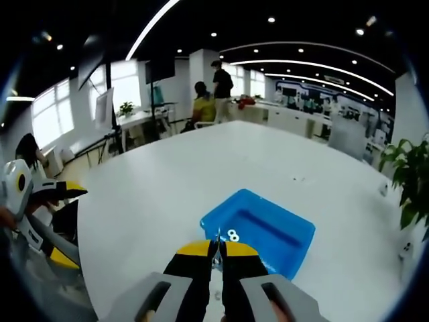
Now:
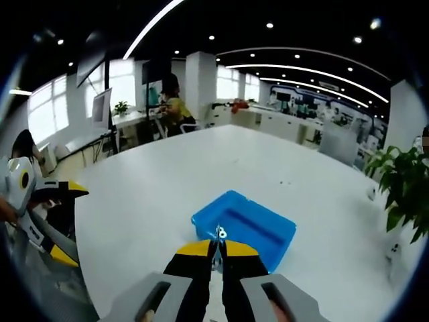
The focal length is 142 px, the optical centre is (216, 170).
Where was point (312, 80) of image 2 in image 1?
[317, 75]
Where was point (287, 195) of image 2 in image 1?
[302, 192]
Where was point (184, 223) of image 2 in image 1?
[193, 226]
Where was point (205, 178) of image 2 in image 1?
[214, 176]
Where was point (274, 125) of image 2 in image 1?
[282, 121]
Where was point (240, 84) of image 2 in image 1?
[246, 81]
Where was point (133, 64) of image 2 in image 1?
[136, 65]
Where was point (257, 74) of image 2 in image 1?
[262, 69]
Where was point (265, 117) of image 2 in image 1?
[272, 112]
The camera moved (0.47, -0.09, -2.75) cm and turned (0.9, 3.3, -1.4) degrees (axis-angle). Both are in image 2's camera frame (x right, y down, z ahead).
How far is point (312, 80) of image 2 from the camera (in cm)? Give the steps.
Same point in image 1: (317, 75)
Lens distortion: too large to triangulate
Depth ≈ 371.0 cm
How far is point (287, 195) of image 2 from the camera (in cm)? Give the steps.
Same point in image 1: (302, 192)
Lens distortion: too large to triangulate
Depth ≈ 38.4 cm
